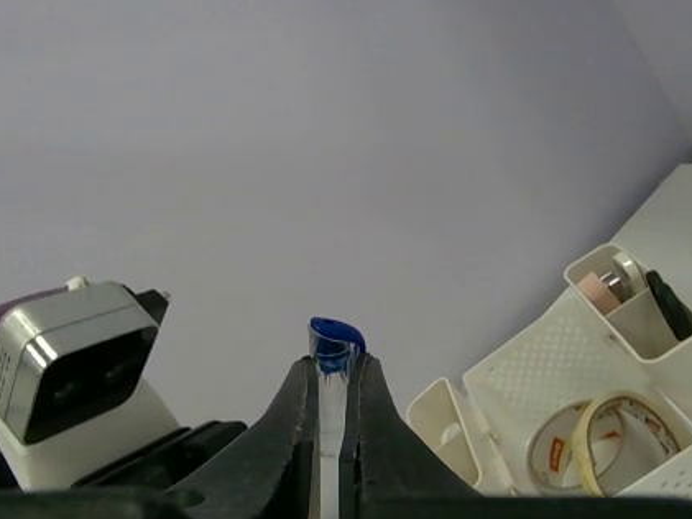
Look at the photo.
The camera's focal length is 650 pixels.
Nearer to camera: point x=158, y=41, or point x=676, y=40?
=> point x=158, y=41
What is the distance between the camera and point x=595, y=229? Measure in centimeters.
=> 75.8
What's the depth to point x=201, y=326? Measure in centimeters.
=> 62.7
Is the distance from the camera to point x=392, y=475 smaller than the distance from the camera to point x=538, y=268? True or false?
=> true
